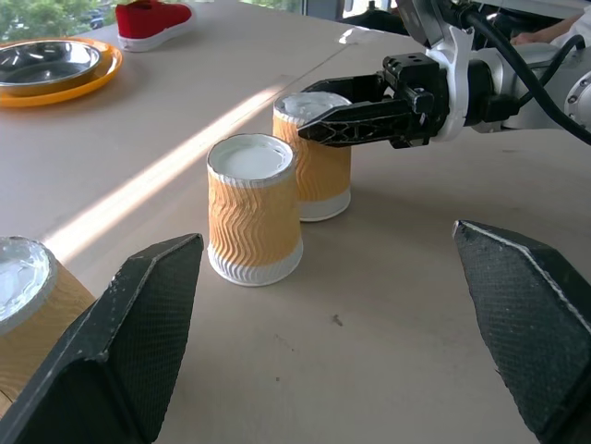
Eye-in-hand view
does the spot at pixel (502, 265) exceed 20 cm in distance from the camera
No.
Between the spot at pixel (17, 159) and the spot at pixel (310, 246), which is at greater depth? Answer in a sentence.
Comparing how far the spot at pixel (17, 159) and the spot at pixel (310, 246) are from the camera, the farther is the spot at pixel (17, 159).
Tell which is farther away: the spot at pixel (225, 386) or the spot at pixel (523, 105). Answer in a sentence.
Of the spot at pixel (225, 386) and the spot at pixel (523, 105), the more remote from the camera is the spot at pixel (523, 105).
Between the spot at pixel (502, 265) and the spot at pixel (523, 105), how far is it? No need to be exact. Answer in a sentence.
distance from the spot at pixel (523, 105) to the spot at pixel (502, 265) is roughly 22 cm
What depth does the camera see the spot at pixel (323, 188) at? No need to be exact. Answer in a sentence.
The distance between the lens and the spot at pixel (323, 188) is 28 cm.
